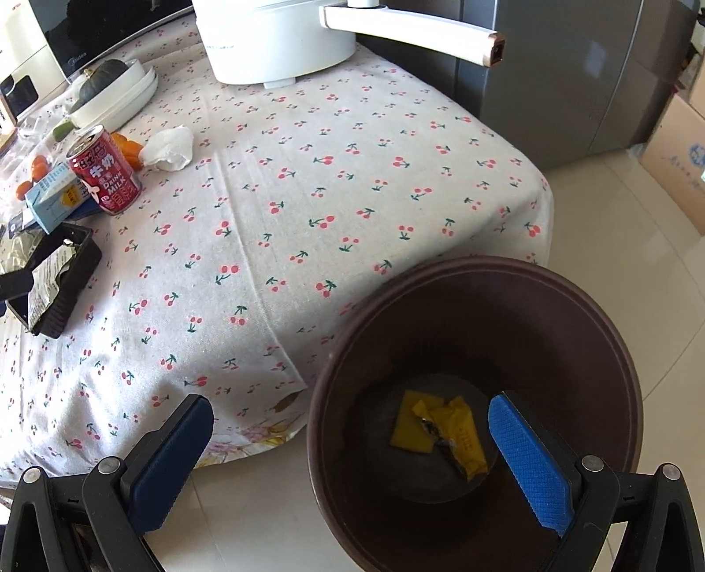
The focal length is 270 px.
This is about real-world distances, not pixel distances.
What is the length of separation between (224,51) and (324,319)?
372 millimetres

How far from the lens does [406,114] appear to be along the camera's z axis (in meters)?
0.295

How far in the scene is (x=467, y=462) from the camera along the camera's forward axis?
1.302ft

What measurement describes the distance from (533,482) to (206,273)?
224mm

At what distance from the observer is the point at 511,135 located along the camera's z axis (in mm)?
469

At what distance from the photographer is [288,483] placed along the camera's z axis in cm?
42.1

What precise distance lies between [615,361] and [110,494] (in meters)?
0.313

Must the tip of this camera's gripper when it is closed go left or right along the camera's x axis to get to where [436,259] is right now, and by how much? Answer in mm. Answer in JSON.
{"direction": "right", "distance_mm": 61}

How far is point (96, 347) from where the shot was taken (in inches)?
7.88

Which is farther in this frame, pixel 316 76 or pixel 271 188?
pixel 316 76

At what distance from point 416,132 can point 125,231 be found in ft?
0.972

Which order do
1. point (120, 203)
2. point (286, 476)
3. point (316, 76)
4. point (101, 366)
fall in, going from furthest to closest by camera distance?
point (286, 476) → point (316, 76) → point (120, 203) → point (101, 366)

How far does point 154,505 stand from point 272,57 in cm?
43.5

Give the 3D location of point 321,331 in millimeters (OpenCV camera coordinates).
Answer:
(-22, 25, 226)

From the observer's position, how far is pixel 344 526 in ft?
0.548

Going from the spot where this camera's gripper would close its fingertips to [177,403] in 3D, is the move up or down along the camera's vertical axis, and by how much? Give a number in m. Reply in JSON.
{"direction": "down", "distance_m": 0.045}

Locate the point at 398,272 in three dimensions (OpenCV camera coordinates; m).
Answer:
(0.031, -0.016, 0.219)

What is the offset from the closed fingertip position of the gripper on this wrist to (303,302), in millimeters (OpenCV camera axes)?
(-32, -32, 72)

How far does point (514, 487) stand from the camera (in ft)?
1.066

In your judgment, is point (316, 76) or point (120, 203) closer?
point (120, 203)

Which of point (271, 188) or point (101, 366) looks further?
point (271, 188)

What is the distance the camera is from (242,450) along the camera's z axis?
337mm

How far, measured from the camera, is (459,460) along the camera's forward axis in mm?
397

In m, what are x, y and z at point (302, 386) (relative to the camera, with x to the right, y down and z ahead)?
(-0.048, 0.086, 0.294)

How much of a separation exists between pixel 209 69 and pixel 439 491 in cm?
78.6

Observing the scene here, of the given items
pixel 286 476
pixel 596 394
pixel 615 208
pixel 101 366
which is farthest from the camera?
pixel 615 208

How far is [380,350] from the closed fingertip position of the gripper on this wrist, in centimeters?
15.7
